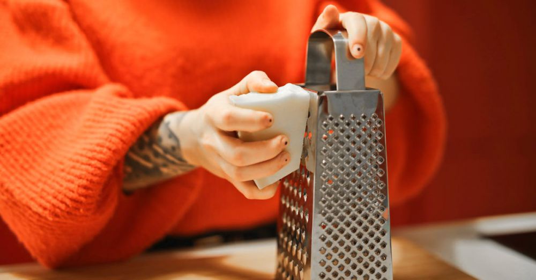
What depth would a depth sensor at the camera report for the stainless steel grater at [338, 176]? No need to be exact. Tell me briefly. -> About 62cm from the camera.
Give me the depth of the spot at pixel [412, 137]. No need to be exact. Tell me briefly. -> About 90cm from the camera.
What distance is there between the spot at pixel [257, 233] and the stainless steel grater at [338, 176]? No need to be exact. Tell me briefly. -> Best guess: 32cm.
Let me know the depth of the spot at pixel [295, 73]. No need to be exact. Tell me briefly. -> The spot at pixel [295, 73] sits about 83cm away.
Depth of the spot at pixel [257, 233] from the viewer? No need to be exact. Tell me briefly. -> Approximately 92cm.
